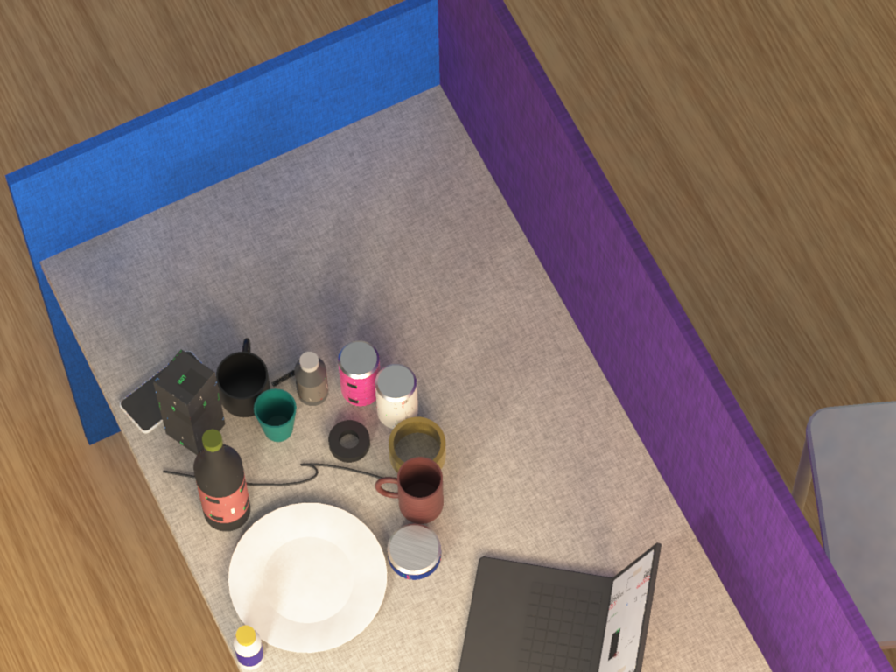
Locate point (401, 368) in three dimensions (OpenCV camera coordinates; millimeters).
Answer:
(-74, 52, 4945)

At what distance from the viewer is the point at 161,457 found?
501.9 centimetres

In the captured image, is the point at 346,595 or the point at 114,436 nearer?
the point at 346,595

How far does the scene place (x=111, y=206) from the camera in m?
5.11

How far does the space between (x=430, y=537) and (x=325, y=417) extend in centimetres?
28.1

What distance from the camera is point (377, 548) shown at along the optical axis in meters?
4.93

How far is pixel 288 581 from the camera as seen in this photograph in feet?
16.16

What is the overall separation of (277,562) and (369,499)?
180 millimetres

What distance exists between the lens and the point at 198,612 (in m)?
5.75

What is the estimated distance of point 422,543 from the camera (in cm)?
491.7

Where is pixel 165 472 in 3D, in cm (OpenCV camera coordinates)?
(-45.3, 21.8, 500.4)

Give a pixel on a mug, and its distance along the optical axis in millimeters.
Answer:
(241, 381), 5067 millimeters

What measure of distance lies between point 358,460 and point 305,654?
1.102 ft

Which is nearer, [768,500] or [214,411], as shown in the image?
[768,500]

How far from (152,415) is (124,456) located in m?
0.86

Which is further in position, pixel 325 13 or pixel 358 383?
pixel 325 13

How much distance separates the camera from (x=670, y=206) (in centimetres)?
608.6

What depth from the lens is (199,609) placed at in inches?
226.67
